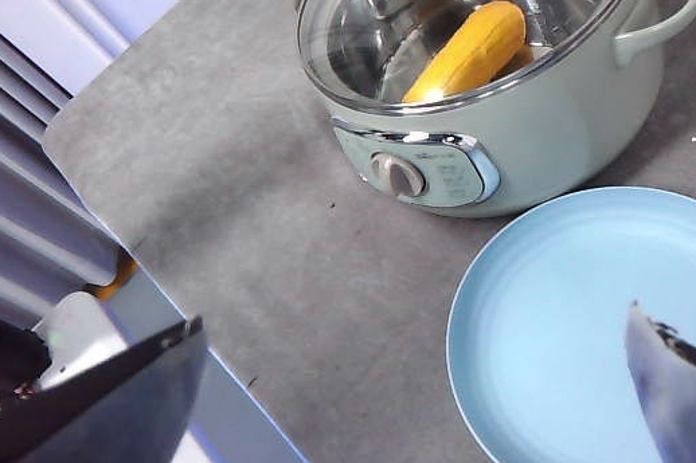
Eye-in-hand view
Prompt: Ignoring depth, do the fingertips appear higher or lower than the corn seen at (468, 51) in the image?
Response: The fingertips are lower in the image.

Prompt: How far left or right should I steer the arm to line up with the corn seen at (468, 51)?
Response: Looks like 1.4 inches to the right.

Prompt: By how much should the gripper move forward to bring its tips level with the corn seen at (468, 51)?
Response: That'd be 13.2 inches.

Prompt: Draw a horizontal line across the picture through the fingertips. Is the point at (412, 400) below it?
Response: Yes.

